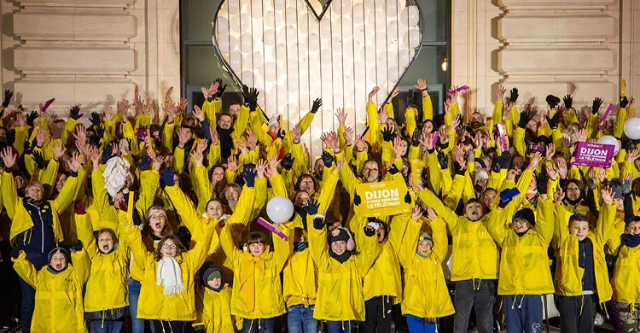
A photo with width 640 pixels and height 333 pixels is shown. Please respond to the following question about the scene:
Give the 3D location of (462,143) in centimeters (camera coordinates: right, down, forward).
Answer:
(169, -28, 964)

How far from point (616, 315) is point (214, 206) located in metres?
4.20

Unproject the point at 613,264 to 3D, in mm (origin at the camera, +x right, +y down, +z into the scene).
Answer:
(3002, 1001, 8312)

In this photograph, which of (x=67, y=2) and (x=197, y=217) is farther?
(x=67, y=2)

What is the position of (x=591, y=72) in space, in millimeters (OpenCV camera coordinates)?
(4044, -1403, 12078)

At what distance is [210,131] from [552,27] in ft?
18.0

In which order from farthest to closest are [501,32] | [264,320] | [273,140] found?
[501,32] > [273,140] > [264,320]

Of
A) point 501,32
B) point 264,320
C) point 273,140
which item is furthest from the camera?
point 501,32

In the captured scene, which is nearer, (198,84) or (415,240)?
(415,240)

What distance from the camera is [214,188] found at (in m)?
8.90

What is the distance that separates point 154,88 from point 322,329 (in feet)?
16.5

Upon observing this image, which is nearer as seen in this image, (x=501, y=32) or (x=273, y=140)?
(x=273, y=140)

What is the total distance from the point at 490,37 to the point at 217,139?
15.4ft

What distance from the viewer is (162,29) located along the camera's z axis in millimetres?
11805

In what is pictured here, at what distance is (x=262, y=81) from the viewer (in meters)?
11.8

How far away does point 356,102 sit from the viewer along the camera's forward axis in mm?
11891

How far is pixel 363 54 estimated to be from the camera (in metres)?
11.9

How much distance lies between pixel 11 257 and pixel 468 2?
289 inches

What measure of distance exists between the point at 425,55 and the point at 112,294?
6.36 m

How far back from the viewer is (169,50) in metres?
11.8

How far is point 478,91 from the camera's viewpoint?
39.4 ft

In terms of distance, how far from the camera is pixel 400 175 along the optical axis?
26.8ft

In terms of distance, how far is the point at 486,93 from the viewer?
39.4 ft
